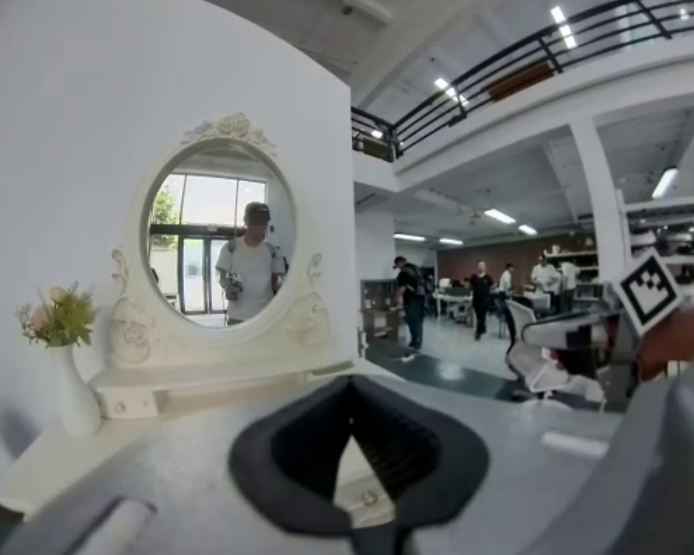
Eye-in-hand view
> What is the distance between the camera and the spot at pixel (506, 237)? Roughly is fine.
5.37m
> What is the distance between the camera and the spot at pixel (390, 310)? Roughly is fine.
4.73m
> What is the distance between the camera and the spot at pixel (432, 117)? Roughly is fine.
2.79m
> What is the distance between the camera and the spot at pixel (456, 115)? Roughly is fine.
2.44m
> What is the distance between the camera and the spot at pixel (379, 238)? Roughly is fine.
4.86m
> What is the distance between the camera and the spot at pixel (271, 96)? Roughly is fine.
0.68m
